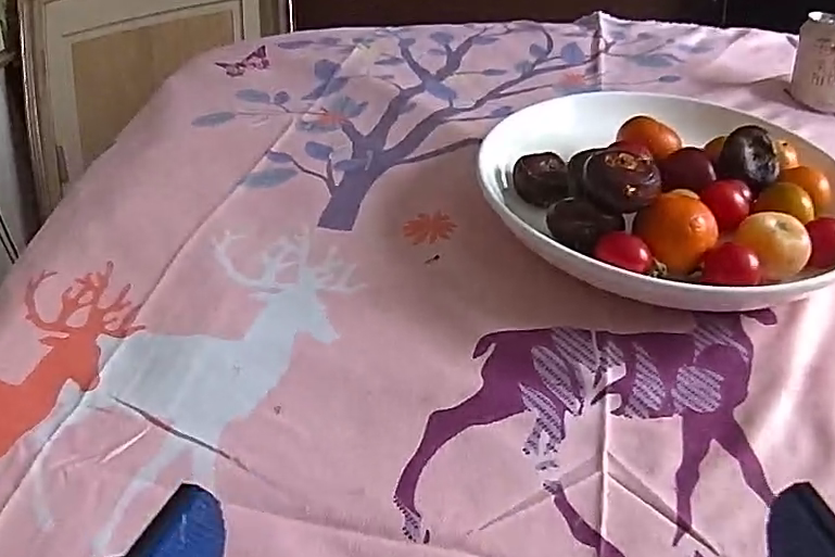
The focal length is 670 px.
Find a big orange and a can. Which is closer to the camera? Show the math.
Big orange: pixel (675, 226), depth ≈ 34.2 cm
Can: pixel (826, 60), depth ≈ 54.9 cm
Compare the depths: 34.2 < 54.9
Closer: big orange
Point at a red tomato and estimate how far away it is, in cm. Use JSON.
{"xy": [730, 197], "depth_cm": 36.3}
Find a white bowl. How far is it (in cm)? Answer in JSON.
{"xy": [567, 123], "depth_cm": 48.1}
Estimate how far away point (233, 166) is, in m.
0.48
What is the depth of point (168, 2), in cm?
114.6
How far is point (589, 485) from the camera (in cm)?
27.1
